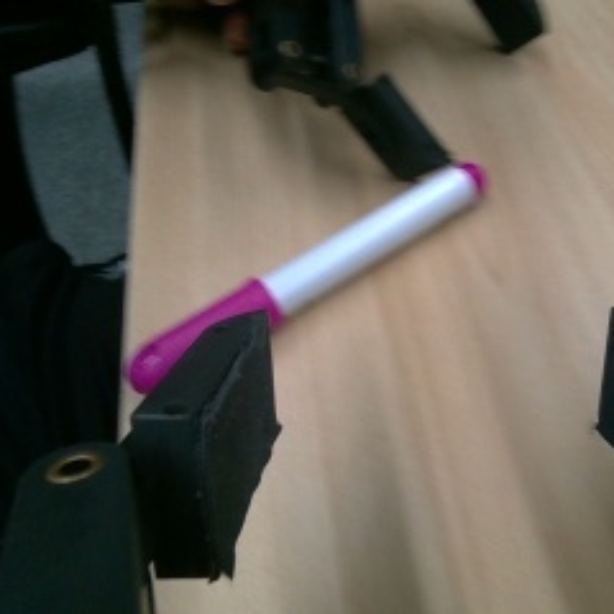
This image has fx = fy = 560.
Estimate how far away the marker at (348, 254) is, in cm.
18.3
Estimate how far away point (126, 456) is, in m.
0.066
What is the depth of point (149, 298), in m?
0.186
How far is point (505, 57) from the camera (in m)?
0.257
